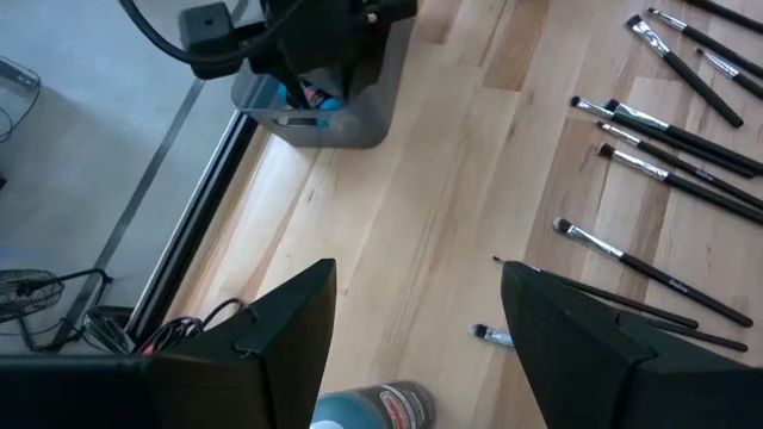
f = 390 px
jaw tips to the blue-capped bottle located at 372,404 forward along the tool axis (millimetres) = 56
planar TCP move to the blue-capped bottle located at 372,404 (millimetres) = left 16 / down 101
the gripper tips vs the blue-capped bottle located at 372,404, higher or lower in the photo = higher
